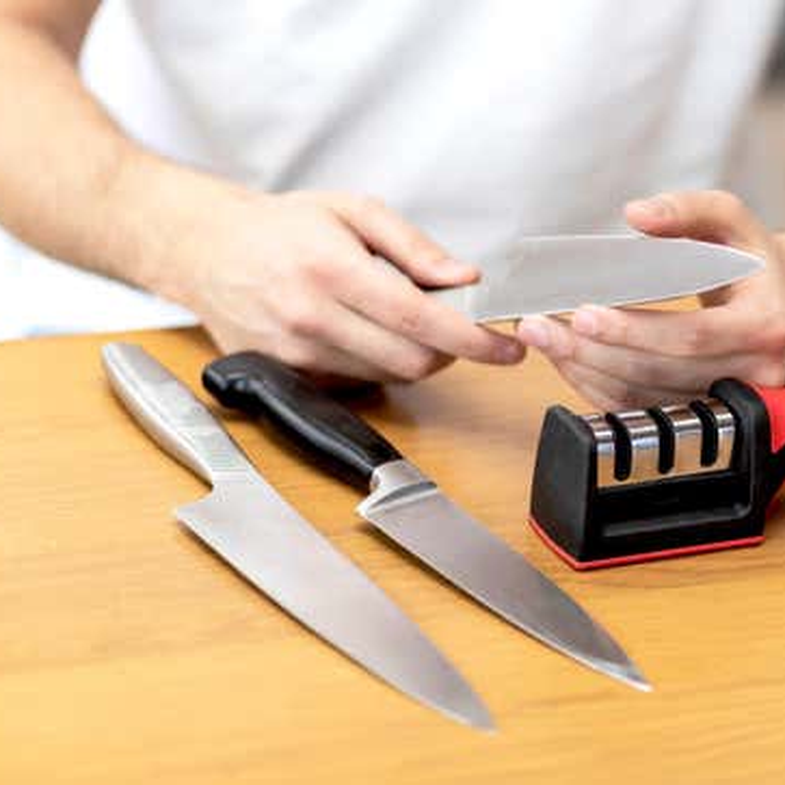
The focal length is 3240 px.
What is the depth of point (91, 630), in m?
1.257
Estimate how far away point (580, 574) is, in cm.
132.1
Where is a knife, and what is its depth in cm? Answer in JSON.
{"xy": [416, 509], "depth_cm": 134.2}
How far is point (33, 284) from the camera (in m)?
1.934
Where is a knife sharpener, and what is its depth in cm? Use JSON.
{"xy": [721, 466], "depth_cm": 135.3}
